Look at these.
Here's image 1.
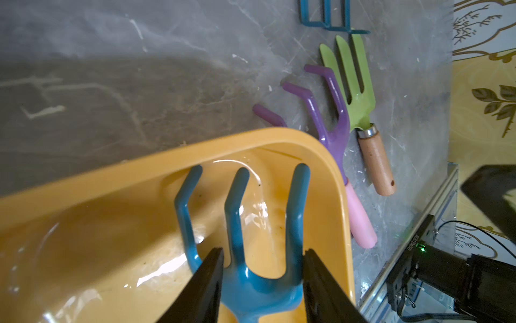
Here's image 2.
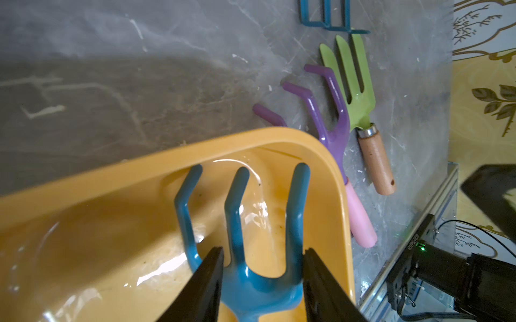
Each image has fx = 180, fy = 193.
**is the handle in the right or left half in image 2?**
right

